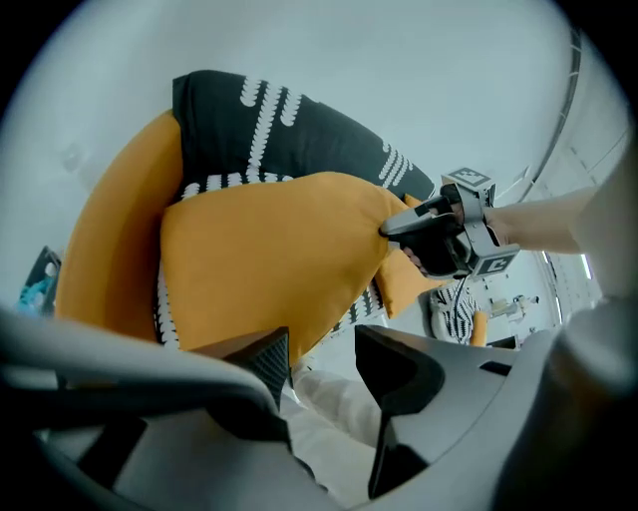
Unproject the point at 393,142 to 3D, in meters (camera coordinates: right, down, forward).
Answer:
(0.363, -0.558, 0.604)

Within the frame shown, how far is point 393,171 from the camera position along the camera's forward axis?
0.687 meters

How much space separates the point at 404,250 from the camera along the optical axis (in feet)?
0.663

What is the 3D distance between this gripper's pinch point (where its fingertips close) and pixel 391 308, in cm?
36.8

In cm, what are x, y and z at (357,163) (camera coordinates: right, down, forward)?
(16.1, -39.6, 58.5)

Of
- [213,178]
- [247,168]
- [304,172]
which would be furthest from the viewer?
[304,172]

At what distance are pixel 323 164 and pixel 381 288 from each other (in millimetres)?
499

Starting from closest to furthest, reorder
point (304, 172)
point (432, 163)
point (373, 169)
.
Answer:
point (304, 172) < point (373, 169) < point (432, 163)

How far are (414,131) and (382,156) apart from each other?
245 mm

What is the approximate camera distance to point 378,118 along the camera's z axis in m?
0.483

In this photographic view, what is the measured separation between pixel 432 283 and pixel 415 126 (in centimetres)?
74.8

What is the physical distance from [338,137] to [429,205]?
47.3 cm

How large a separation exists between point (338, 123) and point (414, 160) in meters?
0.594

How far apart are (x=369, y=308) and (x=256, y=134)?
2.099 ft

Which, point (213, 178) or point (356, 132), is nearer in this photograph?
point (213, 178)

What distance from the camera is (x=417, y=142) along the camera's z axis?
61.7 centimetres

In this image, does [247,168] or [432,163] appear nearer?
[247,168]

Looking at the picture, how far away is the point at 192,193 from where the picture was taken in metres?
0.330

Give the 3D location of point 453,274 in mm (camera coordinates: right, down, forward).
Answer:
(183, 28, 167)

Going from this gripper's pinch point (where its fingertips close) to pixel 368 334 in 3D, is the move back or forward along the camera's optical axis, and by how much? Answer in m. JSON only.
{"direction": "back", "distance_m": 0.032}

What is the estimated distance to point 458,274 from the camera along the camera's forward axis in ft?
0.553

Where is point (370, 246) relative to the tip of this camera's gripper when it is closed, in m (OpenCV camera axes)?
(0.062, -0.065, 0.095)

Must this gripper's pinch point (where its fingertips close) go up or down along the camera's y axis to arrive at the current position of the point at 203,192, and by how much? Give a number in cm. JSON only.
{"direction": "up", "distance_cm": 23.1}

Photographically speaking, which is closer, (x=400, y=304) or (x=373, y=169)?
(x=400, y=304)

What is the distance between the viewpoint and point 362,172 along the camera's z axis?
0.629 m

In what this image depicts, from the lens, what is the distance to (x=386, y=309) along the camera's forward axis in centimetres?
41.2

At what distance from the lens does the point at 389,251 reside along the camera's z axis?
0.216 m
